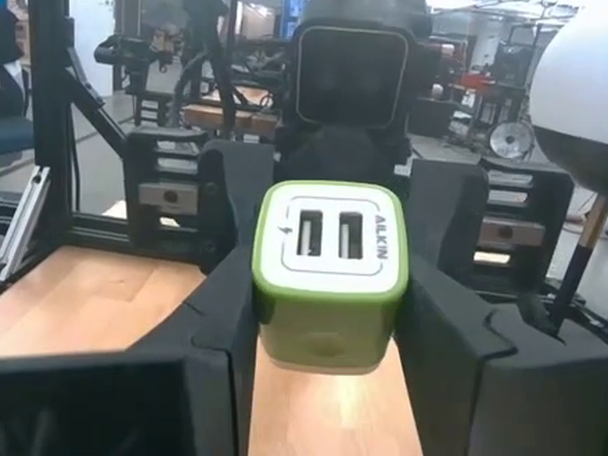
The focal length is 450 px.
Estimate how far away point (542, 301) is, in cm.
51.6
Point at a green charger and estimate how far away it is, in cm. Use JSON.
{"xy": [333, 240], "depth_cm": 9.6}
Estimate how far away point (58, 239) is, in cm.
61.7
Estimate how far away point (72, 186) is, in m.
0.629
